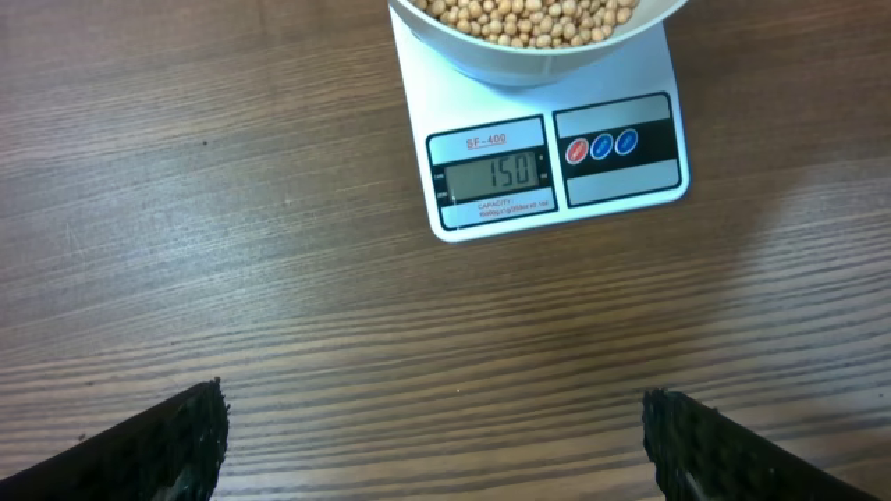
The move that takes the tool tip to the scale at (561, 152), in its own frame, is 6.5 cm right, 1.0 cm up and 18.4 cm forward.
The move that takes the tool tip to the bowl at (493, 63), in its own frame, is 2.0 cm right, 6.0 cm up and 13.6 cm forward.
